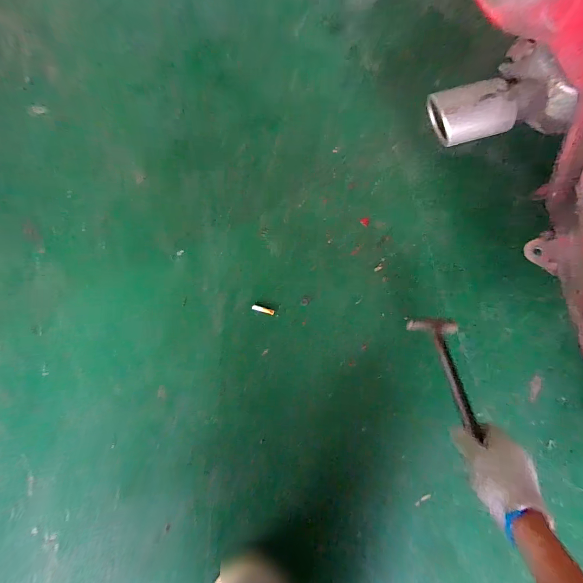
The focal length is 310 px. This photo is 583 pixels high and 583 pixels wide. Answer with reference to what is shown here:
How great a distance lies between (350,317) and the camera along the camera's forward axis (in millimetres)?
656

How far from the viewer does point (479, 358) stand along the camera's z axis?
2.145ft

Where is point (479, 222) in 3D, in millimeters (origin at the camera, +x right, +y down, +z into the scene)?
(439, -161, 717)

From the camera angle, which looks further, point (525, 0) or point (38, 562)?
point (38, 562)

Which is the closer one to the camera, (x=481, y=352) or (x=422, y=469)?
(x=422, y=469)

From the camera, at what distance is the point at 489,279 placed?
0.69m

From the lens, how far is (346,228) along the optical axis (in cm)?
72.6

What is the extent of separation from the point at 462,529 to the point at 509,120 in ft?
2.28

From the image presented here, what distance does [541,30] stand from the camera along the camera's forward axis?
37.8 cm

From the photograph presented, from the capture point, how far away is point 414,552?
0.55 meters

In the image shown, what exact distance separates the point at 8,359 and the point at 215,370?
434 mm

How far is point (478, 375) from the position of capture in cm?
64.4

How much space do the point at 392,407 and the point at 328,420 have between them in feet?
0.43

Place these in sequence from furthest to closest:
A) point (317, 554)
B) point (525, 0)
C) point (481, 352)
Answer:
1. point (481, 352)
2. point (317, 554)
3. point (525, 0)

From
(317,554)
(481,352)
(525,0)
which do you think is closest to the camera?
(525,0)

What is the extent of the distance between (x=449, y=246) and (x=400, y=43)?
63.4 cm

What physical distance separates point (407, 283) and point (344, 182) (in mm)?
292

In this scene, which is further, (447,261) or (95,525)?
(447,261)

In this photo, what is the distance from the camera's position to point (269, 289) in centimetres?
67.3

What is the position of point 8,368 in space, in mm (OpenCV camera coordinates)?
(-592, 161, 642)

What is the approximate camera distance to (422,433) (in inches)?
23.70

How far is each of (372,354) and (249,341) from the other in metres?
0.26

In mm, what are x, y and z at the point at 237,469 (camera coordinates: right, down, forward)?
(-104, 340, 587)
